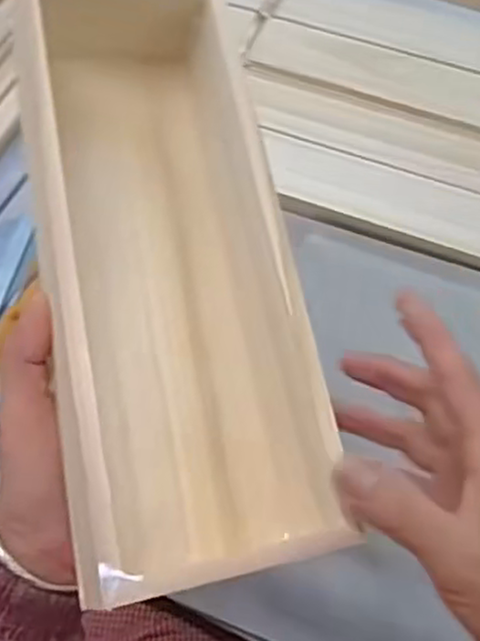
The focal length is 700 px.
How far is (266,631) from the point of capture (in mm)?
460

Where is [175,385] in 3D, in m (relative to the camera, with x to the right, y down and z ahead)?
(-0.030, 0.030, 0.332)

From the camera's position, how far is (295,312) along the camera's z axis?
29.9cm

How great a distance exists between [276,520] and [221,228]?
14.7 cm

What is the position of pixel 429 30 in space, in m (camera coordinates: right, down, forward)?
(0.174, -0.266, 0.630)

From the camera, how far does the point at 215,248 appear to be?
0.360m

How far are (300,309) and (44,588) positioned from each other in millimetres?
163

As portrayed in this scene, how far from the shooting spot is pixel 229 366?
13.47 inches

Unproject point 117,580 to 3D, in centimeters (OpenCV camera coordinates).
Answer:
(-4.1, 8.7, 24.2)

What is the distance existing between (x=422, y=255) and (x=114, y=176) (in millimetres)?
279

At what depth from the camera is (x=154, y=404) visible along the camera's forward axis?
12.85 inches

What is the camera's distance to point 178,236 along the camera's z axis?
35.7 centimetres

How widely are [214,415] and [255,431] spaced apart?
0.021 m

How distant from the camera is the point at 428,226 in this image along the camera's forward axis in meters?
0.559

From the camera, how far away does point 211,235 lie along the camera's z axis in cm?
36.2

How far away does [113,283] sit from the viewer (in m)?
0.338
